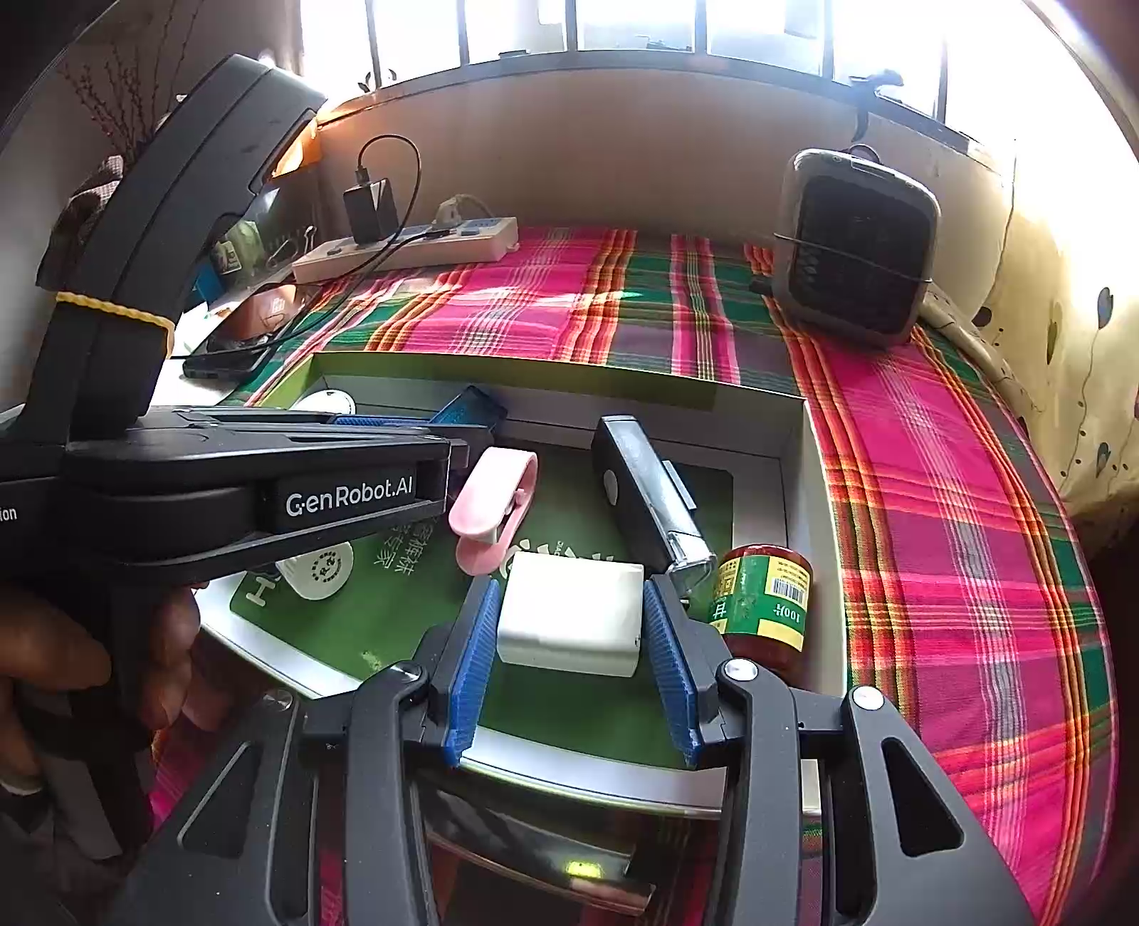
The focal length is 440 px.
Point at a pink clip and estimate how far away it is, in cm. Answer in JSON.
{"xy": [504, 477], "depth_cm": 15.0}
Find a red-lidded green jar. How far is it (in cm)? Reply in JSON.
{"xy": [761, 592], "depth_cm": 10.7}
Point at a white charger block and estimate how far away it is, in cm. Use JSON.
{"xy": [571, 615], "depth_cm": 11.7}
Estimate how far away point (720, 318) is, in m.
0.271
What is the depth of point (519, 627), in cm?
11.5
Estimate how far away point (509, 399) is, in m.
0.192
